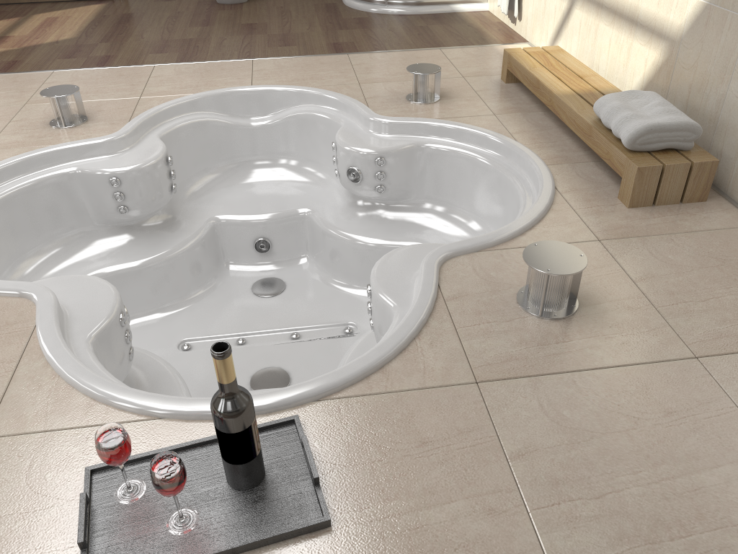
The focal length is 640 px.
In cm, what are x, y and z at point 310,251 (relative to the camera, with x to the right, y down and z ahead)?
(-27, -12, 290)

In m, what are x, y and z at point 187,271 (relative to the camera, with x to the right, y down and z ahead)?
(-0.75, -0.02, 2.64)

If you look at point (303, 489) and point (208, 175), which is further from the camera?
point (208, 175)

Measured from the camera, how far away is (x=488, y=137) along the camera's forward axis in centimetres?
242

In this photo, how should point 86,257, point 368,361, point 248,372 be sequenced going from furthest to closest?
point 86,257 → point 248,372 → point 368,361

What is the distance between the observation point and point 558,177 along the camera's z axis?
2151 mm

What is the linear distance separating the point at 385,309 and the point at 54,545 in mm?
930

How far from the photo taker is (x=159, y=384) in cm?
193

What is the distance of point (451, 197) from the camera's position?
2603 millimetres

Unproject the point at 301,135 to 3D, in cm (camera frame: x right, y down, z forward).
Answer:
(-31, -65, 295)

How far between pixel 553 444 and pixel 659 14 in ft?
5.87

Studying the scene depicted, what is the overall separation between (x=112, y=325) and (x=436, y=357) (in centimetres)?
85

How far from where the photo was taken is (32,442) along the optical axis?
125 cm

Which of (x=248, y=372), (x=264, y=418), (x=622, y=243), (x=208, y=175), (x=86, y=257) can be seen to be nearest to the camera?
(x=264, y=418)

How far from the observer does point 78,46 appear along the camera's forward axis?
361 cm

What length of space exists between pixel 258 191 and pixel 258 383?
105cm

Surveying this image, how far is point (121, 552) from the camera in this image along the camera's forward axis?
1042 millimetres

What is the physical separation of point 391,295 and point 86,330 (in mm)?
780

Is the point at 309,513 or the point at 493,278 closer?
the point at 309,513

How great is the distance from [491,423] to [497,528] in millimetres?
235

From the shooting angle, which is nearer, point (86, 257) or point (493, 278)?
point (493, 278)

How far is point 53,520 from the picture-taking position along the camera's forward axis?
1.11 m

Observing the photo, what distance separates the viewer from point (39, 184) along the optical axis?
2.35 m
